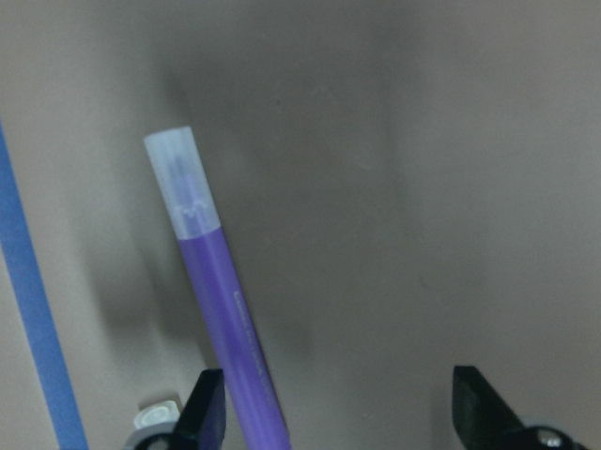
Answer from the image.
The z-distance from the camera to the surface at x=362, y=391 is 175 millimetres.
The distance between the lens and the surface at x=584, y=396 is 194 millimetres.
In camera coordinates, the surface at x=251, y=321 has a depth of 163 millimetres.
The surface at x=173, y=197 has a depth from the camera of 149 millimetres.
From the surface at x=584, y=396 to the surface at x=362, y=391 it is 104 millimetres.
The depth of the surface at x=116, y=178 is 146 millimetres.
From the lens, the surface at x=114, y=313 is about 154 millimetres away.
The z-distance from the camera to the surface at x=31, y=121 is 139 millimetres.
